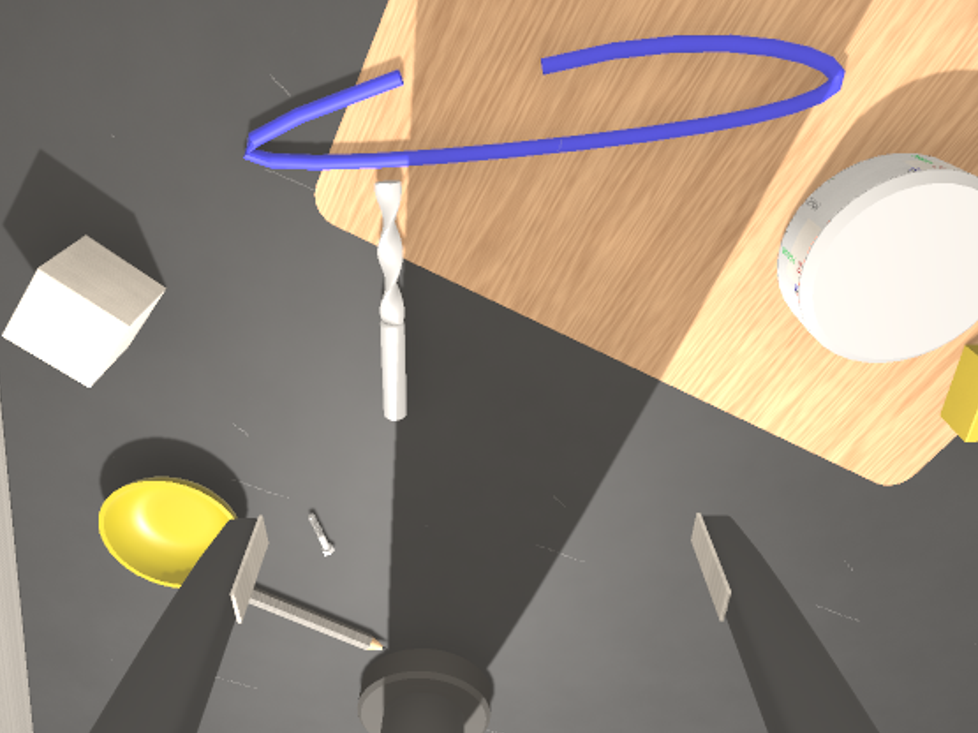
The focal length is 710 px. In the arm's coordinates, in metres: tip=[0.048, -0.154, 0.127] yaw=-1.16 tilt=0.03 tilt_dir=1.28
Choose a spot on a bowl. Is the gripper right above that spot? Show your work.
Bowl: at (161, 527)
Spot straight below the gripper: (485, 244)
Offset right in the image: about -0.190 m
Offset up in the image: about -0.171 m
Image right, in the arm's axes = (cos(yaw), sin(yaw)) = (cos(-1.16), sin(-1.16)) = (0.399, -0.917)
Image up, in the arm's axes = (-sin(yaw), cos(yaw)) = (0.917, 0.399)
Move = offset right * image right + offset up * image up = -0.190 * (0.399, -0.917) + (-0.171) * (0.917, 0.399) = (-0.233, 0.106) m
Goal = tip + move = (0.048, -0.154) + (-0.233, 0.106) = (-0.185, -0.048) m
Length of the move = sqrt((-0.233)^2 + 0.106^2) = 0.256 m
Lined up (within 0.02 m)? 0.256 >= 0.02, so no
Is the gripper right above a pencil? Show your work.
Pencil: at (314, 621)
Spot straight below the gripper: (485, 244)
Offset right in the image: about -0.108 m
Offset up in the image: about -0.245 m
Image right, in the arm's axes = (cos(yaw), sin(yaw)) = (cos(-1.16), sin(-1.16)) = (0.399, -0.917)
Image up, in the arm's axes = (-sin(yaw), cos(yaw)) = (0.917, 0.399)
Move = offset right * image right + offset up * image up = -0.108 * (0.399, -0.917) + (-0.245) * (0.917, 0.399) = (-0.268, 0.001) m
Goal = tip + move = (0.048, -0.154) + (-0.268, 0.001) = (-0.220, -0.153) m
Length of the move = sqrt((-0.268)^2 + 0.001^2) = 0.268 m
Lined up (within 0.02 m)? 0.268 >= 0.02, so no
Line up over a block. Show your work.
Block: at (83, 310)
Spot straight below the gripper: (485, 244)
Offset right in the image: about -0.171 m
Offset up in the image: about -0.014 m
Image right, in the arm's axes = (cos(yaw), sin(yaw)) = (cos(-1.16), sin(-1.16)) = (0.399, -0.917)
Image up, in the arm's axes = (-sin(yaw), cos(yaw)) = (0.917, 0.399)
Move = offset right * image right + offset up * image up = -0.171 * (0.399, -0.917) + (-0.014) * (0.917, 0.399) = (-0.081, 0.151) m
Goal = tip + move = (0.048, -0.154) + (-0.081, 0.151) = (-0.033, -0.003) m
Length of the move = sqrt((-0.081)^2 + 0.151^2) = 0.171 m
Lined up before the move (within 0.02 m)? 0.171 >= 0.02, so no
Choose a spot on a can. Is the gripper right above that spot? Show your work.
Can: at (896, 256)
Spot straight below the gripper: (485, 244)
Offset right in the image: about 0.165 m
Offset up in the image: about 0.007 m
Image right, in the arm's axes = (cos(yaw), sin(yaw)) = (cos(-1.16), sin(-1.16)) = (0.399, -0.917)
Image up, in the arm's axes = (-sin(yaw), cos(yaw)) = (0.917, 0.399)
Move = offset right * image right + offset up * image up = 0.165 * (0.399, -0.917) + 0.007 * (0.917, 0.399) = (0.072, -0.149) m
Goal = tip + move = (0.048, -0.154) + (0.072, -0.149) = (0.120, -0.303) m
Length of the move = sqrt(0.072^2 + (-0.149)^2) = 0.165 m
Lined up (within 0.02 m)? 0.165 >= 0.02, so no
